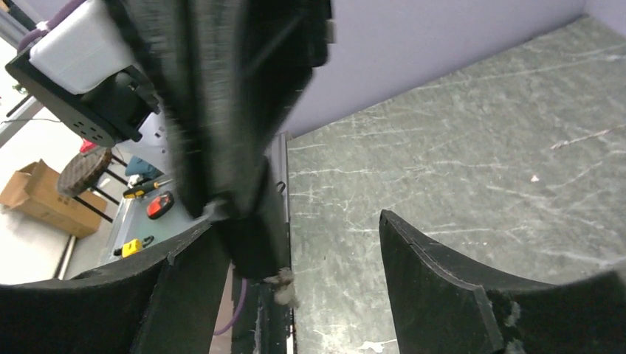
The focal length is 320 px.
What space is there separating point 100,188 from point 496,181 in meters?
2.366

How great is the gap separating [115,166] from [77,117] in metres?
1.647

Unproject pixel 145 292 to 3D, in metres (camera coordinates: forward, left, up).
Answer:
(0.072, 0.039, -0.026)

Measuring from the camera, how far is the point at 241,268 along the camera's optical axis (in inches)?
4.22

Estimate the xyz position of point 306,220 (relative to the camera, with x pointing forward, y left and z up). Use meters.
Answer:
(0.650, 0.024, -0.090)

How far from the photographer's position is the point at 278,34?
4.19 inches

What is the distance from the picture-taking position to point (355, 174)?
2.182ft

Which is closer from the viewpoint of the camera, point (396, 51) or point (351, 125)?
point (396, 51)

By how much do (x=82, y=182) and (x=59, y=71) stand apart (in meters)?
1.564

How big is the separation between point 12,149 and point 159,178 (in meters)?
2.344

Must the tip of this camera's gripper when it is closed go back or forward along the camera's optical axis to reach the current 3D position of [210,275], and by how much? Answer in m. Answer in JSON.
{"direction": "back", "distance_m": 0.036}

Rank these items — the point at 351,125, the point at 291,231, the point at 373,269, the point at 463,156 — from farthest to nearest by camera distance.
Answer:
the point at 351,125 > the point at 291,231 > the point at 463,156 > the point at 373,269

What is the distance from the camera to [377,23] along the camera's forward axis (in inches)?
25.62

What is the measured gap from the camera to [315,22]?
0.406 feet

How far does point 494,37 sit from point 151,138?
2.320ft

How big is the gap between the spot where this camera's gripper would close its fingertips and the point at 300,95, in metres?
0.056

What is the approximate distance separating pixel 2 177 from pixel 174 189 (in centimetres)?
315.3

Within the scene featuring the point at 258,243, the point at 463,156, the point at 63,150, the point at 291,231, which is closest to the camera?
the point at 258,243

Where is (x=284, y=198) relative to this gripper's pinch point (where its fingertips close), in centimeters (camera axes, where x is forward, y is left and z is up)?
(55.8, 7.0, -3.1)

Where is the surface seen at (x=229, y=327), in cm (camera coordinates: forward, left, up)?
(57.3, 16.1, -27.4)

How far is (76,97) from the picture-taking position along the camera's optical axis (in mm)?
348

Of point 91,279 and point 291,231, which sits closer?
point 91,279

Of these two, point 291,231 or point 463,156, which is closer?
point 463,156

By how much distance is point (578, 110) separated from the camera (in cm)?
53.9

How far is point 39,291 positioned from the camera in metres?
0.045

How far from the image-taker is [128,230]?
88.0 centimetres

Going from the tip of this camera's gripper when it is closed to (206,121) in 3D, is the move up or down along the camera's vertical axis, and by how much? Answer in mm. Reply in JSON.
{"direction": "up", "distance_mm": 32}
